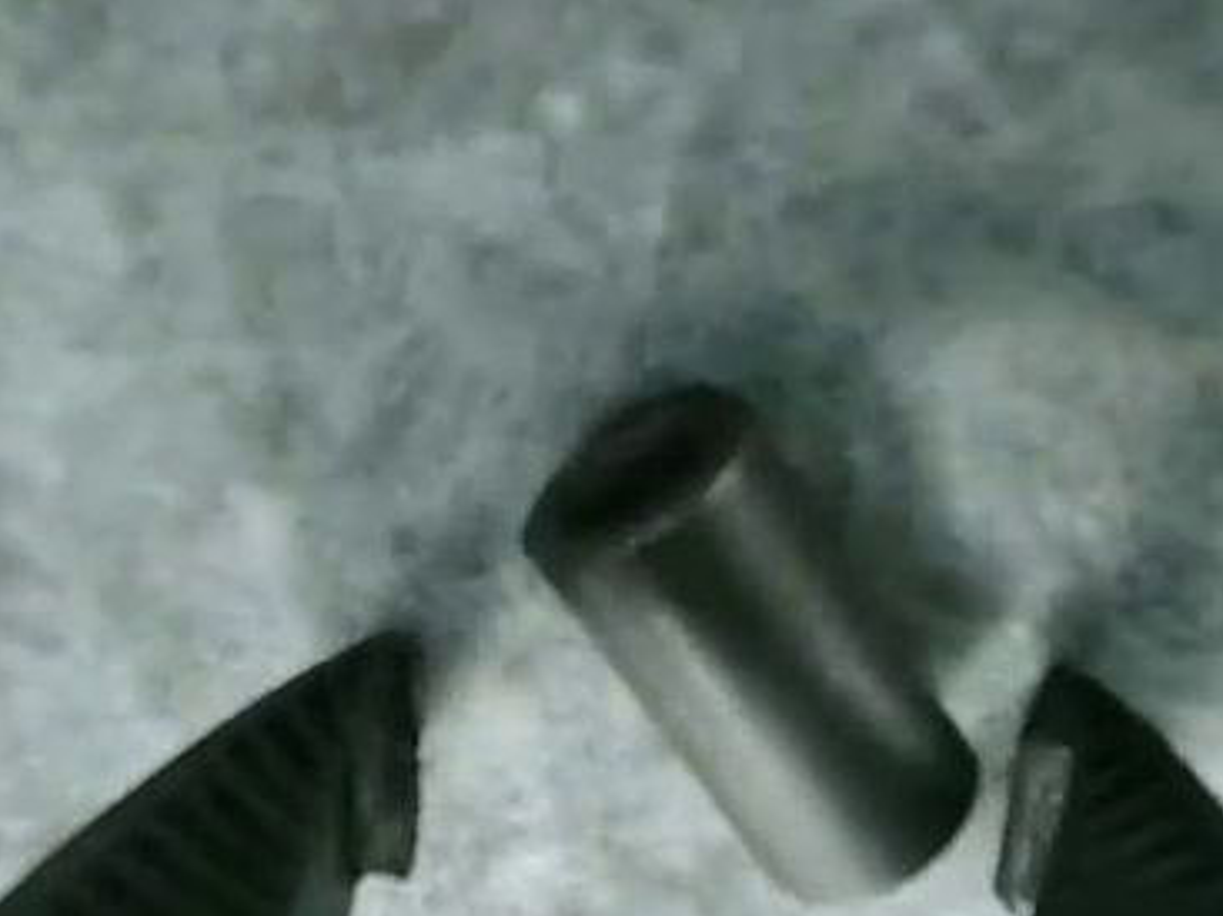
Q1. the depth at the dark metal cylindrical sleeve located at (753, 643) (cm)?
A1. 9.7 centimeters

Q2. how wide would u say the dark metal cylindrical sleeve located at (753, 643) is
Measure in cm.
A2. 1.8 centimeters

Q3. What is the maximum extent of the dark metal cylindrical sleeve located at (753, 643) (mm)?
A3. 39 millimeters

